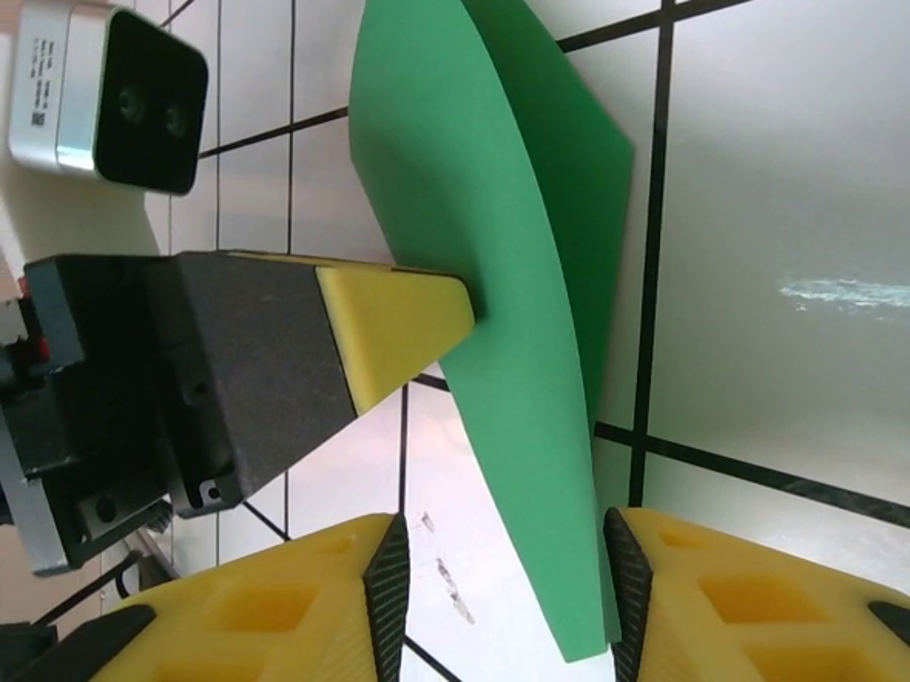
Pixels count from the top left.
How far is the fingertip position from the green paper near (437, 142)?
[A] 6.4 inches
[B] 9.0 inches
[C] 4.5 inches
[C] 4.5 inches

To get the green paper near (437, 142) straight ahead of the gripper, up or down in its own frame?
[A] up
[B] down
[A] up

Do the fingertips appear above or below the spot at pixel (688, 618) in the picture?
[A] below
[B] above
[B] above

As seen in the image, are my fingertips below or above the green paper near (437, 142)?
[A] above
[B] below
[B] below

